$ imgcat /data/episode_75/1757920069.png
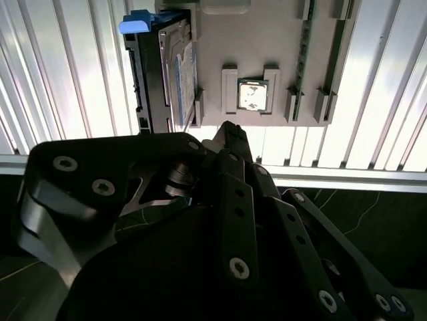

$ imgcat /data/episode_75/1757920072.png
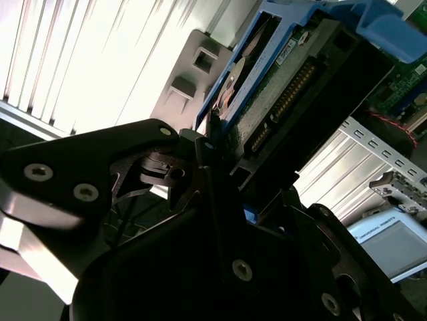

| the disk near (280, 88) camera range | 11.1 cm |
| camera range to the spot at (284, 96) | 10.8 cm |
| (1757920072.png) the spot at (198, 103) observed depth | 43.5 cm |
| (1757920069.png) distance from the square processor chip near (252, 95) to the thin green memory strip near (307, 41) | 8.1 cm |
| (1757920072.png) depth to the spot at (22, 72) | 42.7 cm |
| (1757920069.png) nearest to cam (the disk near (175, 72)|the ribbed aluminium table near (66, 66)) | The disk |
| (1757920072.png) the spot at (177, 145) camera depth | 11.5 cm |
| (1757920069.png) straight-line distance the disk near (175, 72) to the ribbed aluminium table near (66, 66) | 20.4 cm |
